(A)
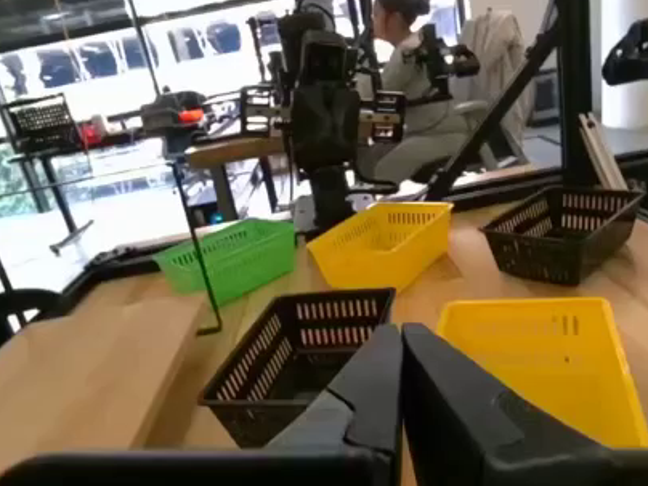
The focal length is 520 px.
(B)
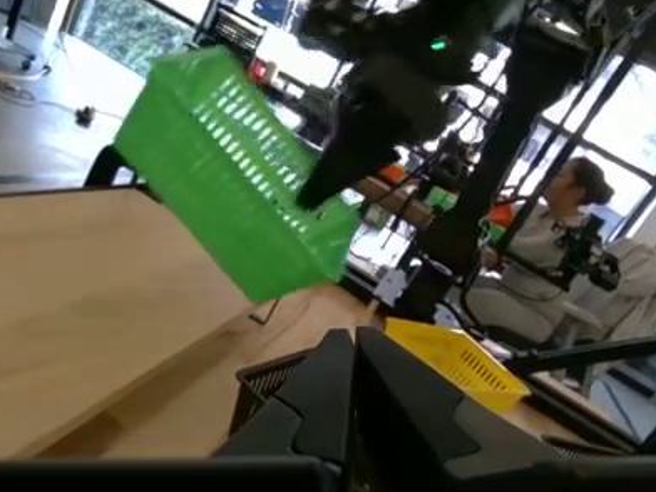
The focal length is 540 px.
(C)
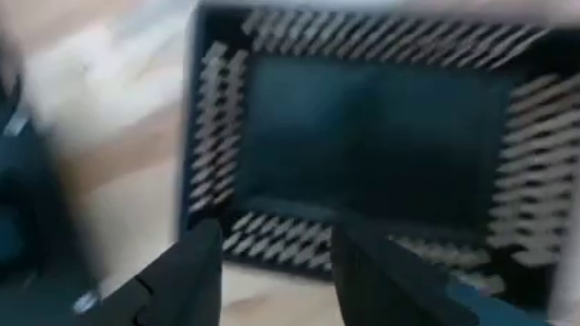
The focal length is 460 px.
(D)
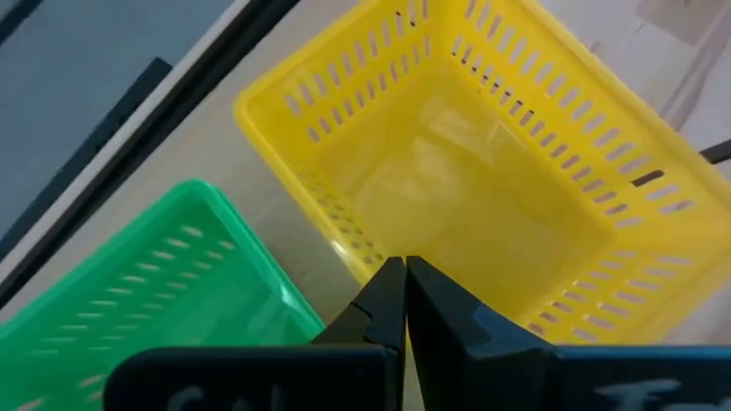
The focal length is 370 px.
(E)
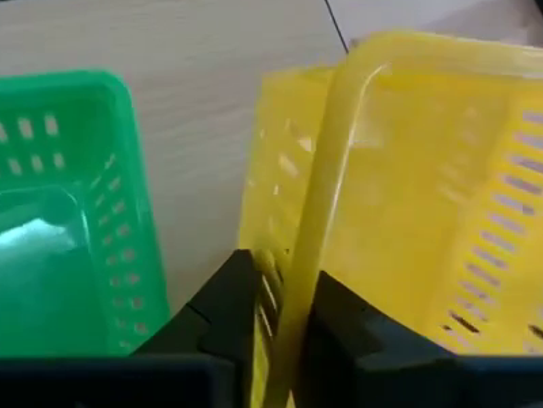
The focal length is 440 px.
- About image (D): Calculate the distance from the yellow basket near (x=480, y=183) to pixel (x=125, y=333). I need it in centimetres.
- Approx. 18.1 centimeters
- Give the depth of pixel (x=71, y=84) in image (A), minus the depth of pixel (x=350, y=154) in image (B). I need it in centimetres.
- 316.2 centimeters
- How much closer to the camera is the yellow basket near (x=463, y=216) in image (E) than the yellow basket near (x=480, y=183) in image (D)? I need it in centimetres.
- 2.6 centimeters
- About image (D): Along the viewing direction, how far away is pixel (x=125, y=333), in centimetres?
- Approx. 16.4 centimeters
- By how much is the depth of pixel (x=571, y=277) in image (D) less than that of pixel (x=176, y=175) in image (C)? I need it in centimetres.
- 8.3 centimeters
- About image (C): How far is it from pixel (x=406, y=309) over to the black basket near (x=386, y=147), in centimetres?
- Approx. 17.4 centimeters
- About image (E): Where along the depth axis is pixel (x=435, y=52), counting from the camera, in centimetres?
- Approx. 6.9 centimeters
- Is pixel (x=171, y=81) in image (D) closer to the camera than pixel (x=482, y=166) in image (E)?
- No
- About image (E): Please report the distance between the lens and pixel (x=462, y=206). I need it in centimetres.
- Approx. 15.9 centimeters
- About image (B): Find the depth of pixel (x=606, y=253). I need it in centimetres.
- Approx. 205.6 centimeters
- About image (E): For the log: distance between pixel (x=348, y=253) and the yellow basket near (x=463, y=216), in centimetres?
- Approx. 4.4 centimeters
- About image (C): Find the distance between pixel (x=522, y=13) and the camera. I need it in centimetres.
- Approx. 22.7 centimeters
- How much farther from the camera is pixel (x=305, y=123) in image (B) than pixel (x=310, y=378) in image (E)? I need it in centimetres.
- 358.6 centimeters
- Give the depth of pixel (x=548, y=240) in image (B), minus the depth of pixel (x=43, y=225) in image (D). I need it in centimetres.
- 193.5 centimeters
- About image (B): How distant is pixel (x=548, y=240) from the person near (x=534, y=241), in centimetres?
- Approx. 4.9 centimeters
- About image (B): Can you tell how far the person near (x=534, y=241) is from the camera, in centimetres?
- Approx. 217.4 centimeters
